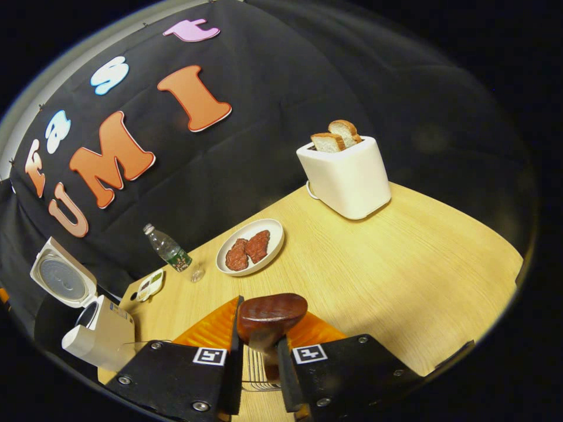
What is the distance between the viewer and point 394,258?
234 millimetres

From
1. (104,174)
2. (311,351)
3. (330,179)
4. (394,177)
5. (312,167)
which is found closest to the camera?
(311,351)

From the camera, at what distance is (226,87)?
1.525 feet

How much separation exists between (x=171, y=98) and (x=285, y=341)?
2.296 ft

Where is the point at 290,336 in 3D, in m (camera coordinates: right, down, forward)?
(0.008, 0.081, 0.086)

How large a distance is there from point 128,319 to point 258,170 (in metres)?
0.67

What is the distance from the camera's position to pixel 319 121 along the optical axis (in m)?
0.58

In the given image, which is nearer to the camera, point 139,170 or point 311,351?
point 311,351

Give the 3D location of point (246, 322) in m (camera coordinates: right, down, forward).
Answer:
(-0.014, 0.058, 0.072)

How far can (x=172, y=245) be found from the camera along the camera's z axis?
39.8 centimetres

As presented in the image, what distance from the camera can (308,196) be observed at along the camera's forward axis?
0.54 m

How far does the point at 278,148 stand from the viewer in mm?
590

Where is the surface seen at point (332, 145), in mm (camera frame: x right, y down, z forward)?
(91, -125, 297)

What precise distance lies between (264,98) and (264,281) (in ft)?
1.95

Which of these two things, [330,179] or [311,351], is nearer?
[311,351]

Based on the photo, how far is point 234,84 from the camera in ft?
1.53

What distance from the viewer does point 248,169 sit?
0.60 meters

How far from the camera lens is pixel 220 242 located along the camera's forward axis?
57.2 centimetres

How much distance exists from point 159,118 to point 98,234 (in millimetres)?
624

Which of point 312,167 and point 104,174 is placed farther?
point 104,174

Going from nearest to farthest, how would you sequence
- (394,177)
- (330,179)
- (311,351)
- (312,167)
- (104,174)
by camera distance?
(311,351)
(330,179)
(312,167)
(104,174)
(394,177)

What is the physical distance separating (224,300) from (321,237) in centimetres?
24.1

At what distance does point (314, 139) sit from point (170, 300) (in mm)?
579
